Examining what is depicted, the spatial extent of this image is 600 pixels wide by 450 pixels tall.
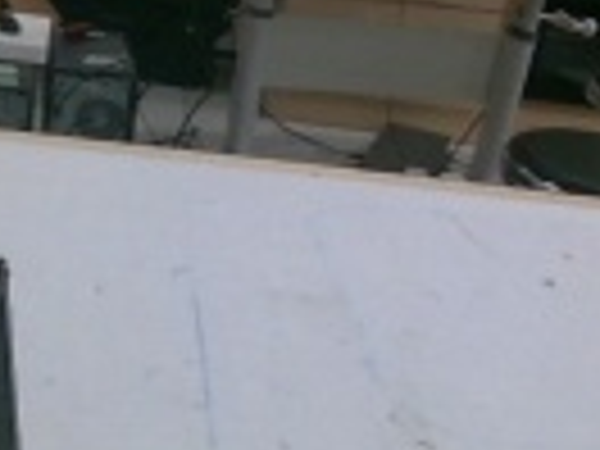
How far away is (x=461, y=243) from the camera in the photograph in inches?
16.57

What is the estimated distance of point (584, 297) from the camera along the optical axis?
1.290 ft

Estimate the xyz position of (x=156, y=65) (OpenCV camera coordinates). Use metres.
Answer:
(-0.410, -0.449, 2.809)

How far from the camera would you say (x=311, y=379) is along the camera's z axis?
30.0 cm

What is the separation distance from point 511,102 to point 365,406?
6.319ft

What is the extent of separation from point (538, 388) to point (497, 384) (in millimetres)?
13

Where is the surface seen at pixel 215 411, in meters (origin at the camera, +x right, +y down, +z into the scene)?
(-0.024, 0.053, 0.276)

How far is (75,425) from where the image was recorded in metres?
0.258

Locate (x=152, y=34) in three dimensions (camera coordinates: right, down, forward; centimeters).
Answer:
(-41.7, -53.2, 277.8)

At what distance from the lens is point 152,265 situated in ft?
1.158

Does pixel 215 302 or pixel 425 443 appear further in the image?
pixel 215 302

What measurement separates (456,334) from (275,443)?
10.1cm

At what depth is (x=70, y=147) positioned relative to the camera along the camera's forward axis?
454mm

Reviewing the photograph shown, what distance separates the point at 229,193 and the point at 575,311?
5.96 inches

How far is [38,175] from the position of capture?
0.412 metres

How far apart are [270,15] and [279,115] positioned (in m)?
0.798

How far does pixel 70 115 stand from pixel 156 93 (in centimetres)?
106.6

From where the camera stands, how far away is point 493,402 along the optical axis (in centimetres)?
30.6

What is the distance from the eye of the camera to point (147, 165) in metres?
0.445

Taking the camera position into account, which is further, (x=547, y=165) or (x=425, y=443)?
(x=547, y=165)

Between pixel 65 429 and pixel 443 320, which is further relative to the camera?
pixel 443 320

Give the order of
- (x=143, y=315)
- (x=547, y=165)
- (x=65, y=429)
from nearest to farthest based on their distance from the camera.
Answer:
1. (x=65, y=429)
2. (x=143, y=315)
3. (x=547, y=165)

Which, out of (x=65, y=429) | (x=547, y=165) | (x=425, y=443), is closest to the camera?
(x=65, y=429)
